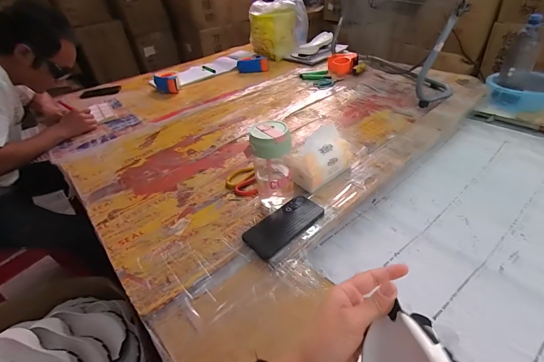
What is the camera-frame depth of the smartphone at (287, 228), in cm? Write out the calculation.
Opposite edges: (252, 249), (312, 201)
Real size across the line of sight ≈ 16.0 cm
Size in the image = sqrt((312 - 252)^2 + (249 - 201)^2) = 77 px
Focal length ≈ 290 px
Depth = focal length * real size / size in the image = 290 * 16.0 / 77 = 60.3 cm
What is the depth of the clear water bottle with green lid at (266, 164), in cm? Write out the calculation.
Opposite edges: (267, 121), (270, 208)
Real size across the line of sight ≈ 19.0 cm
Size in the image = sqrt((270 - 267)^2 + (208 - 121)^2) = 87 px
Depth = focal length * real size / size in the image = 290 * 19.0 / 87 = 63.3 cm
